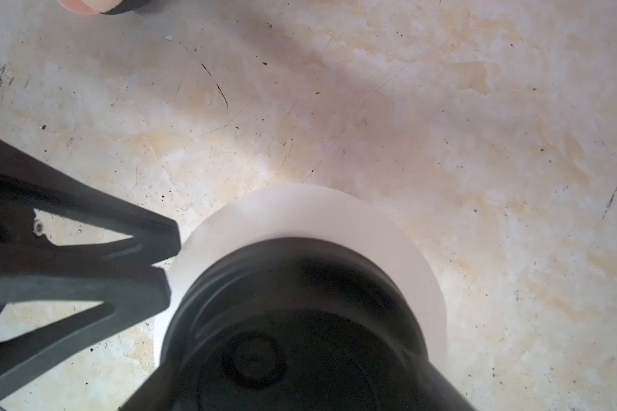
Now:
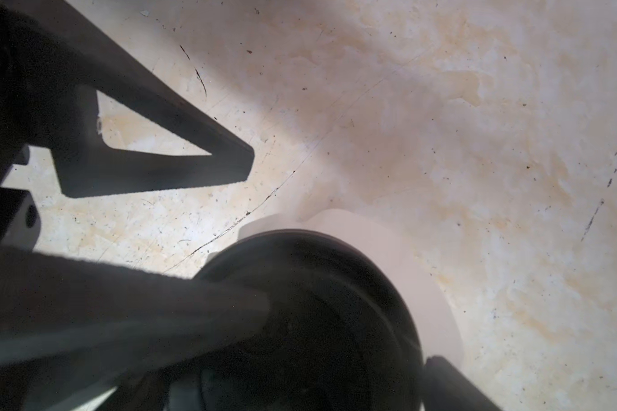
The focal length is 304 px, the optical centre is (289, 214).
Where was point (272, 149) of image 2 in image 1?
[290, 151]
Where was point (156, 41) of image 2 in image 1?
[180, 61]
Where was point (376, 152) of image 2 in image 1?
[390, 146]
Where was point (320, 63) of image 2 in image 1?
[331, 68]
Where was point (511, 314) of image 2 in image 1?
[534, 295]
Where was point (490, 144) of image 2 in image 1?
[502, 130]
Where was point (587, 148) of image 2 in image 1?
[603, 127]
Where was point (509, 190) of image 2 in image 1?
[524, 174]
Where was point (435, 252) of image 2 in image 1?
[453, 238]
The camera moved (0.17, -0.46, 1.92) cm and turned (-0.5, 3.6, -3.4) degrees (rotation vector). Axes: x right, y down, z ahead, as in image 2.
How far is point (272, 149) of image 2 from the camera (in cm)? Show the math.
Same point in image 1: (290, 151)
Lens distortion: small
With the camera's turn undone = (290, 151) rotated by (0.5, -3.6, 3.4) degrees = (275, 148)
Disparity in x = 275 - 272 = 3 px, too small to triangulate
Depth by eye: about 27.8 cm
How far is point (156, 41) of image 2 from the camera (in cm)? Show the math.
Same point in image 1: (180, 61)
Lens distortion: small, but non-square pixels can throw off triangulation
Depth by eye: about 27.5 cm
